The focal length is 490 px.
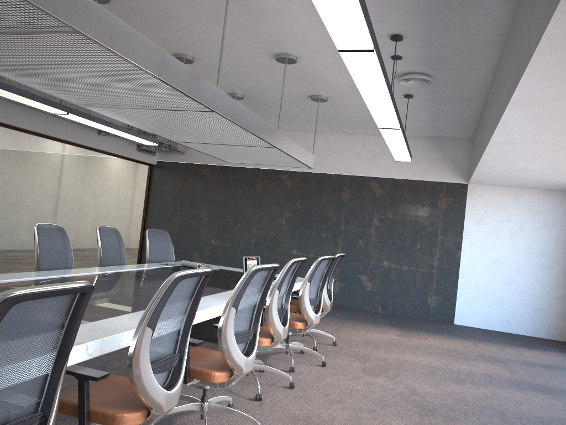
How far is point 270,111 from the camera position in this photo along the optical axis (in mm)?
8476

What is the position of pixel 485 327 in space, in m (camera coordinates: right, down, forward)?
(3.58, 2.02, 8.65)

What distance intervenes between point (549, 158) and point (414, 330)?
3369 mm

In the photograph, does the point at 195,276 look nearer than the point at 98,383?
Yes

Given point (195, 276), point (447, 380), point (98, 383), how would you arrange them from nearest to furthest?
1. point (195, 276)
2. point (98, 383)
3. point (447, 380)

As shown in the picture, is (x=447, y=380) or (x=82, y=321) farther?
(x=447, y=380)

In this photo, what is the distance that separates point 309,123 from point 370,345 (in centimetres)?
438

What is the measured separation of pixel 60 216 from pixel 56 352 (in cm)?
737

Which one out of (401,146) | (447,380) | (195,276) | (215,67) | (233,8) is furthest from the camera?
(215,67)

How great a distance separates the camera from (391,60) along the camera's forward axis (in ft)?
17.6

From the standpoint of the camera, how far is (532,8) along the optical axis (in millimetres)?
3013

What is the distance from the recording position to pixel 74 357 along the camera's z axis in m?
2.29

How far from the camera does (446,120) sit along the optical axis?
776 cm

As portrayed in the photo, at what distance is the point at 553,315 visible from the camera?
8.34 meters

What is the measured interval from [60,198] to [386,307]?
6.15 meters

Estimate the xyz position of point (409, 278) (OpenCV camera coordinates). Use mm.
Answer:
(2352, 1225, 9090)

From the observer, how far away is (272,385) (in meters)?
4.34

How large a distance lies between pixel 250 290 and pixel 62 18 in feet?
6.21

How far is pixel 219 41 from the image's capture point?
539cm

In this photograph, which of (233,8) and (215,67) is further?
(215,67)

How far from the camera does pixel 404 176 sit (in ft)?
30.3

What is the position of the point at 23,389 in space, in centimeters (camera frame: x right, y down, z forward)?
(-88, 60, 167)

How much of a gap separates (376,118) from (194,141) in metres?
2.48
